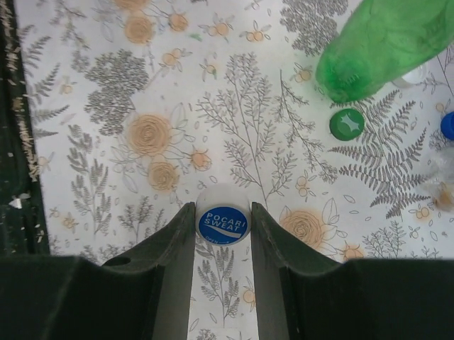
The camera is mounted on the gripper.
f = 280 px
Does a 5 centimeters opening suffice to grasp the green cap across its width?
Yep
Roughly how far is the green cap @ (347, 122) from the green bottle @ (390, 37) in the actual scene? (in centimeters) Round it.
10 centimeters
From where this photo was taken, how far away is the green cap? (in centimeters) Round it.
26 centimeters
